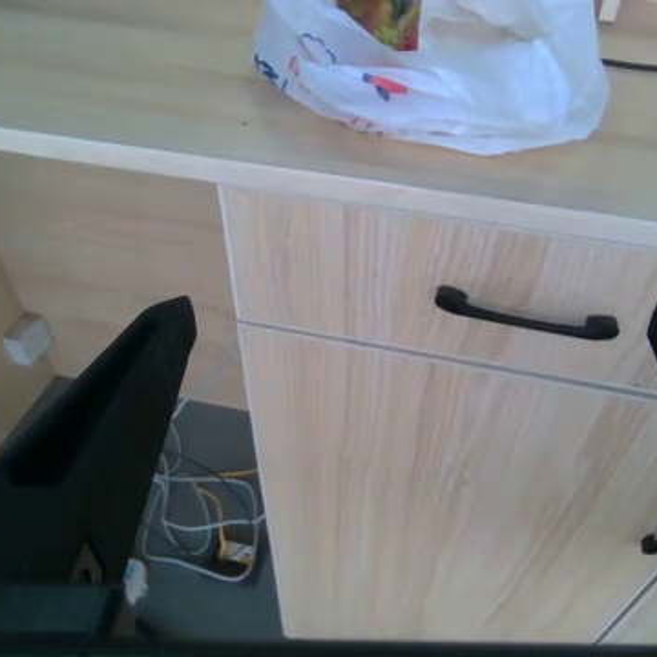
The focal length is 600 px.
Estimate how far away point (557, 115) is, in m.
0.338
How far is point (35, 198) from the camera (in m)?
1.047
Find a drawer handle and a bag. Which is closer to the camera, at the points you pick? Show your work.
Drawer handle: pixel (599, 329), depth ≈ 41.8 cm
Bag: pixel (499, 90), depth ≈ 34.3 cm
Comparison: 34.3 < 41.8
Closer: bag
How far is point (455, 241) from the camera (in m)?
0.404
